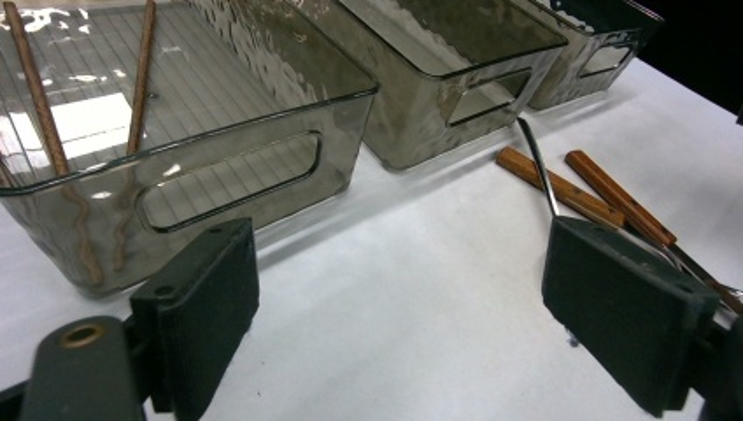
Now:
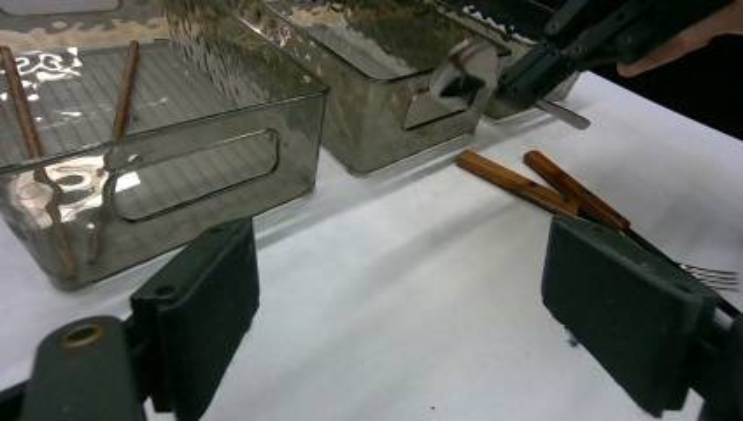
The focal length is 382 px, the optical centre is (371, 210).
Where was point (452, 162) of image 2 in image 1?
[492, 159]
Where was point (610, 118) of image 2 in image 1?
[656, 113]
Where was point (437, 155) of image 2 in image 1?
[476, 149]
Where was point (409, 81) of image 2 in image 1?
[462, 76]
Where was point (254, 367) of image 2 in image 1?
[292, 391]
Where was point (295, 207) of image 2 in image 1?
[327, 207]
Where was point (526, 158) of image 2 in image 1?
[568, 158]
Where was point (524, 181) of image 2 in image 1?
[568, 186]
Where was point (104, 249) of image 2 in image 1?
[132, 257]
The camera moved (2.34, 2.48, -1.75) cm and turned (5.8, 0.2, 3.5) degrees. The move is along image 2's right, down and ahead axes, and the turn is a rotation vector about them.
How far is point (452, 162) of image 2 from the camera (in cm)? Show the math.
In image 1: (492, 159)
Lens distortion: small
With the camera's turn undone = (492, 159) rotated by (-5.8, -0.2, -3.5) degrees = (487, 191)
Disparity in x = 487 - 452 = 35 px
Pixels from centre = 487 - 371 = 116 px
Depth = (focal length × move right - pixels from centre × move ahead) / disparity = (382 × 2.34 - 116 × (-1.75)) / 35 = (893.88 - (-203)) / 35 = 1096.88 / 35 = 31.3 cm
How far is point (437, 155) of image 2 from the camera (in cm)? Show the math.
In image 1: (476, 149)
Lens distortion: small
With the camera's turn undone = (476, 149) rotated by (-5.8, -0.2, -3.5) degrees = (471, 182)
Disparity in x = 471 - 437 = 34 px
Pixels from centre = 471 - 371 = 100 px
Depth = (focal length × move right - pixels from centre × move ahead) / disparity = (382 × 2.34 - 100 × (-1.75)) / 34 = (893.88 - (-175)) / 34 = 1068.88 / 34 = 31.4 cm
